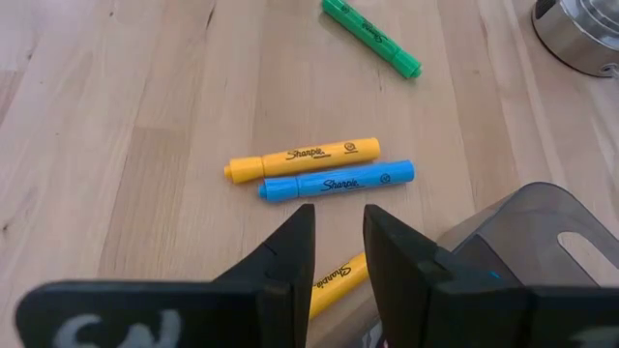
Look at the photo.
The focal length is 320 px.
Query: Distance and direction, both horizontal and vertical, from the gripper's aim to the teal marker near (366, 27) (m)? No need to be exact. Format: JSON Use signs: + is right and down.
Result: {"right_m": 0.04, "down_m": -0.08}
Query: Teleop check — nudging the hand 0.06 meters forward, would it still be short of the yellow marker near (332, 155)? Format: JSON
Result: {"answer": true}
